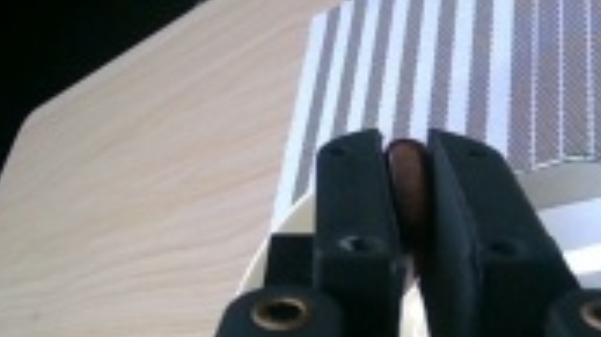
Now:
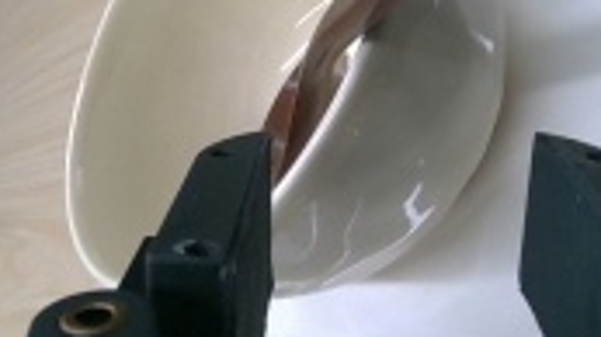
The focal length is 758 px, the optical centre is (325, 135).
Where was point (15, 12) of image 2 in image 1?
[78, 201]
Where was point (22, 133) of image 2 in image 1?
[93, 323]
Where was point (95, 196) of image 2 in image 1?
out of view
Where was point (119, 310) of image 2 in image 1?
on the gripper
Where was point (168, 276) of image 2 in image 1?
on the gripper
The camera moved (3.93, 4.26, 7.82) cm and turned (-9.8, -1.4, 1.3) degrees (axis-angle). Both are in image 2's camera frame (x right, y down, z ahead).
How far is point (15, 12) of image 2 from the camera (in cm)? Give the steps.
Same point in image 1: (78, 201)
Lens distortion: small
Corrected for the turn = (78, 201) rotated by (9.8, 1.4, -1.3) degrees = (99, 76)
Parallax in x = 99 - 15 = 84 px
Pixels from centre = 99 - 325 = -226 px
Depth = (focal length · move right - pixels from centre · move ahead) / parallax = (758 · 3.93 - (-226) · 7.82) / 84 = (2978.94 - (-1767.32)) / 84 = 4746.26 / 84 = 56.5 cm
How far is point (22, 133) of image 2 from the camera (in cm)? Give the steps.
Same point in image 1: (93, 323)
Lens distortion: small
Corrected for the turn = (93, 323) rotated by (9.8, 1.4, -1.3) degrees = (122, 194)
Parallax in x = 122 - 22 = 100 px
Pixels from centre = 122 - 325 = -203 px
Depth = (focal length · move right - pixels from centre · move ahead) / parallax = (758 · 3.93 - (-203) · 7.82) / 100 = (2978.94 - (-1587.46)) / 100 = 4566.4 / 100 = 45.7 cm
